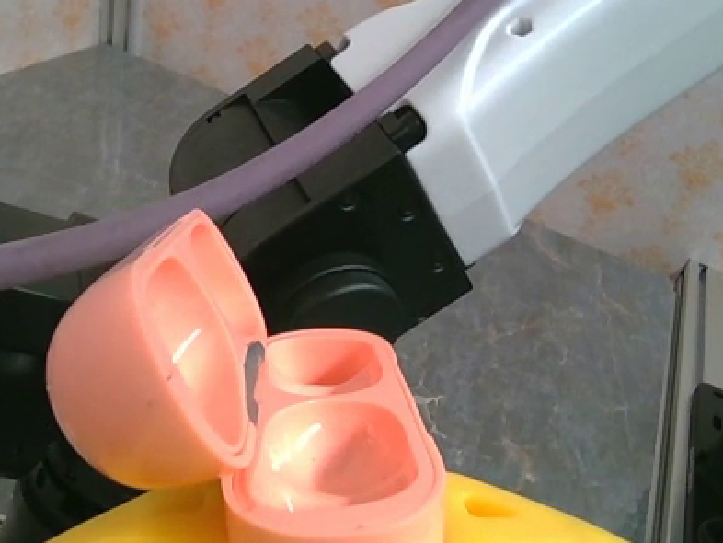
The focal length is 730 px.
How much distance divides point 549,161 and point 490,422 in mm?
338

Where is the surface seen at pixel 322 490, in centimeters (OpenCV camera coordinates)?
(-0.4, 2.1, 7.1)

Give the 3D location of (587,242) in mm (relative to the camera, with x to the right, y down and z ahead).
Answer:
(244, -32, 793)

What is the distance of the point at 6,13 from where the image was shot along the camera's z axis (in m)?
0.743

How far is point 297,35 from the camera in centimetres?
81.9

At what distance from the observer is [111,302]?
61 millimetres

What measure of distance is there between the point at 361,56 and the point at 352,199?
5.0 cm

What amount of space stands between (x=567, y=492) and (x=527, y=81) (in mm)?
358

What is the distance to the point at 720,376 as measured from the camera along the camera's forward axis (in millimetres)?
607

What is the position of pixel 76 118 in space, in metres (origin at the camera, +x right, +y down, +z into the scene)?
(-0.282, -0.151, 0.697)

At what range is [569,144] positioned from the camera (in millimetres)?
191

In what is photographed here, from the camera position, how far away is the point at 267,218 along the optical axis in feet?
0.562

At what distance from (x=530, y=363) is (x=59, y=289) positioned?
441 millimetres

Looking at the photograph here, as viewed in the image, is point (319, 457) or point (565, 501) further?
point (565, 501)

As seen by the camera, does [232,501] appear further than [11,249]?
No

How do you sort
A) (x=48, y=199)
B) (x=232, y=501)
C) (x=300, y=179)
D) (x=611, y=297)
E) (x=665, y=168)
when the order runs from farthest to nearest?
(x=665, y=168) > (x=611, y=297) > (x=48, y=199) > (x=300, y=179) > (x=232, y=501)

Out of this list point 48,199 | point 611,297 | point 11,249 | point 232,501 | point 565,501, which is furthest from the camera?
point 611,297

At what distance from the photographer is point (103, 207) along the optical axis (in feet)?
1.937

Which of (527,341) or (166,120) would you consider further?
(166,120)

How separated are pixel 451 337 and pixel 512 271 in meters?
0.130

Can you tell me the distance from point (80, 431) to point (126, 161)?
2.086ft

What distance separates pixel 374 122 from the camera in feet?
0.575

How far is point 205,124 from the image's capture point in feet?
0.688
